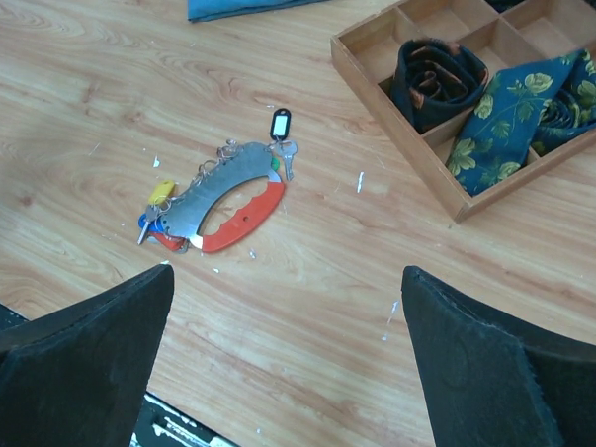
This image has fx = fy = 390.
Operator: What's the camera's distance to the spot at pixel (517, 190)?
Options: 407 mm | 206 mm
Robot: 407 mm
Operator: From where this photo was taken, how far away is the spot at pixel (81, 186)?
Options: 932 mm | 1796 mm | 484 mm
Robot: 484 mm
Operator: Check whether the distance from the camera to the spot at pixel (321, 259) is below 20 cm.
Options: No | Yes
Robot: No
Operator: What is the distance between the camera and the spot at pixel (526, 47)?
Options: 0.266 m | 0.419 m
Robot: 0.419 m
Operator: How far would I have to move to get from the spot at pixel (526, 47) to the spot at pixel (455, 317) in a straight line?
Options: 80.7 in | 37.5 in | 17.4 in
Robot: 17.4 in
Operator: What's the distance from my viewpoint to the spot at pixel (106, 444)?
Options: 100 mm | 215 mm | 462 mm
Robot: 100 mm
